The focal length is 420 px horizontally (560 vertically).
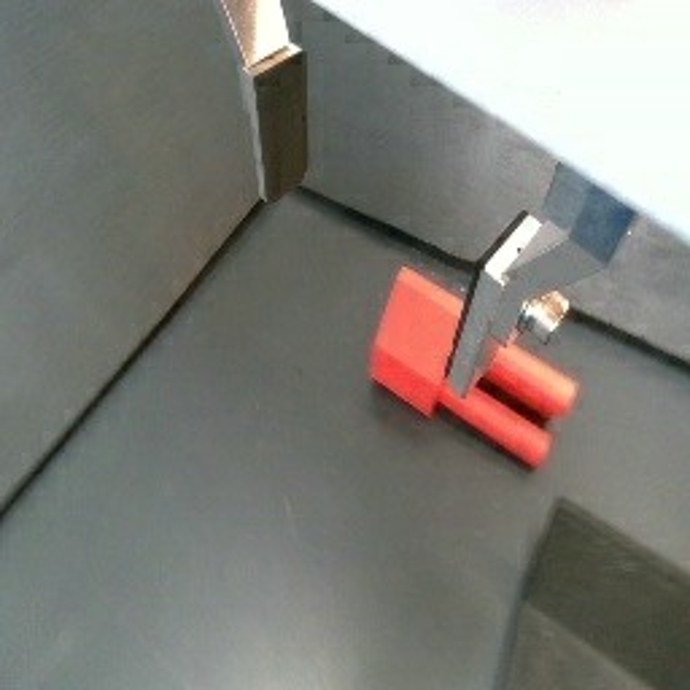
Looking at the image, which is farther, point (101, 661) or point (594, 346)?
point (594, 346)

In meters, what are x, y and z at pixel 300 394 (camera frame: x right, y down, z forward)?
(-0.022, 0.022, 0.262)

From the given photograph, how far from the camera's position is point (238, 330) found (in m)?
0.289

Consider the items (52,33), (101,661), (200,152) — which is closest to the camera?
(101,661)

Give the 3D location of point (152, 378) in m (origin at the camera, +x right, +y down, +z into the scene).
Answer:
(-0.119, 0.015, 0.272)

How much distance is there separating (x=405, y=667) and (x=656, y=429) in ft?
0.576

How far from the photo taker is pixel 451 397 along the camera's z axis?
23.7 centimetres

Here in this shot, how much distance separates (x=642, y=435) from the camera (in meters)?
0.238

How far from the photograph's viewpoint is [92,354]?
26.0 cm

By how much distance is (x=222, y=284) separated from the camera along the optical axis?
1.017 feet

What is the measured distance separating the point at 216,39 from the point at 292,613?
0.310 metres

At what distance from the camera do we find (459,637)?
7.65 inches

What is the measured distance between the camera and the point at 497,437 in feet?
0.756

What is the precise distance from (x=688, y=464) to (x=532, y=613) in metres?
0.118

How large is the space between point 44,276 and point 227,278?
0.113 meters

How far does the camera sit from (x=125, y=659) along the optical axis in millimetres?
196

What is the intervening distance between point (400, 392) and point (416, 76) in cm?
18.0

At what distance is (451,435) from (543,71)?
19.5 centimetres

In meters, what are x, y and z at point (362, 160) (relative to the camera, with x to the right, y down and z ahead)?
(0.020, -0.109, 0.327)

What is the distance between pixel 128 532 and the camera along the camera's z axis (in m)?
0.225

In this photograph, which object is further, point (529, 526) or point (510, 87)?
point (529, 526)

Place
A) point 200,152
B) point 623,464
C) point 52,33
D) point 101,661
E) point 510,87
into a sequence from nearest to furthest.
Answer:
1. point 510,87
2. point 101,661
3. point 623,464
4. point 52,33
5. point 200,152

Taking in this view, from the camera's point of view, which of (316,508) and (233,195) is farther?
(233,195)
